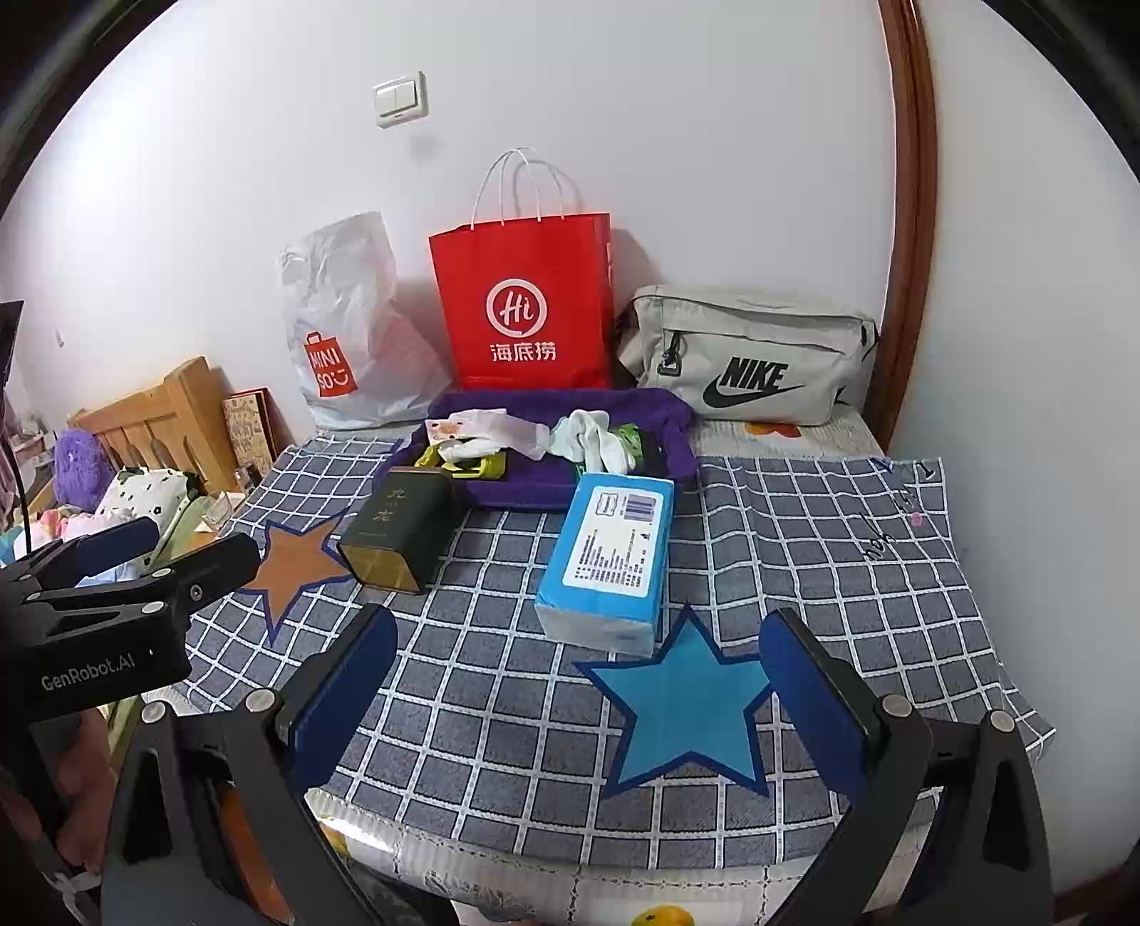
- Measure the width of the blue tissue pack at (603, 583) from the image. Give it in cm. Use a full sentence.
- Edge to edge, the blue tissue pack at (603, 583) spans 9cm.
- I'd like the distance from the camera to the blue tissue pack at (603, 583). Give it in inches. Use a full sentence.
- Looking through the camera, the blue tissue pack at (603, 583) is about 13in away.
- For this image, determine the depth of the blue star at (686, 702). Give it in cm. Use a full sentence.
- Along the camera's viewing axis, the blue star at (686, 702) is 29cm out.
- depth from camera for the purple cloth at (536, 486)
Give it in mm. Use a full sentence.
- The z-distance from the camera to the purple cloth at (536, 486) is 447mm.
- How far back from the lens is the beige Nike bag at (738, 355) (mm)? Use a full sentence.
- The camera sees the beige Nike bag at (738, 355) at a depth of 530mm.
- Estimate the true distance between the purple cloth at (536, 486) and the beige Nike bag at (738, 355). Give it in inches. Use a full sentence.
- The segment joining the purple cloth at (536, 486) and the beige Nike bag at (738, 355) has a length of 12in.
